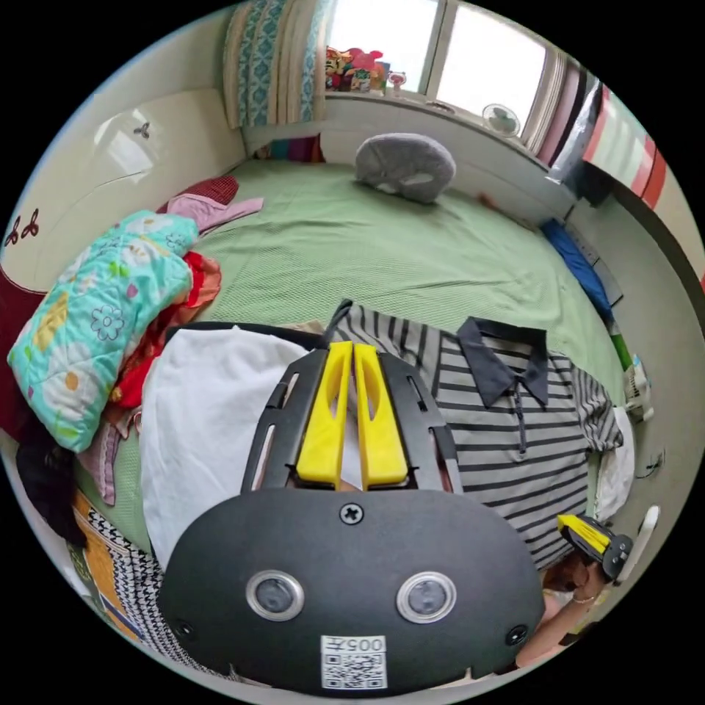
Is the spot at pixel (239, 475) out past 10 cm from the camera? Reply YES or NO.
YES
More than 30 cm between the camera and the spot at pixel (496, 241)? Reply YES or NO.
YES
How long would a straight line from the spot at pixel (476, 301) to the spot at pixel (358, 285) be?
32.8 cm
